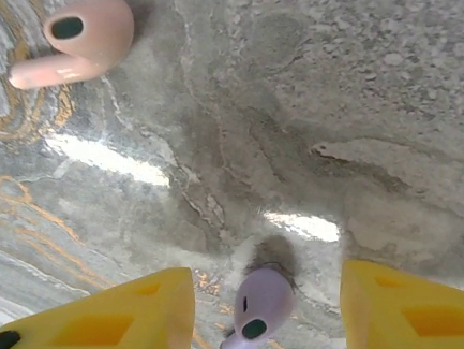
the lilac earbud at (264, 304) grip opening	1.1 centimeters
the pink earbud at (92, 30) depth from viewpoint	7.3 centimeters
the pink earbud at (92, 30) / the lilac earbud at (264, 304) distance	6.7 centimeters
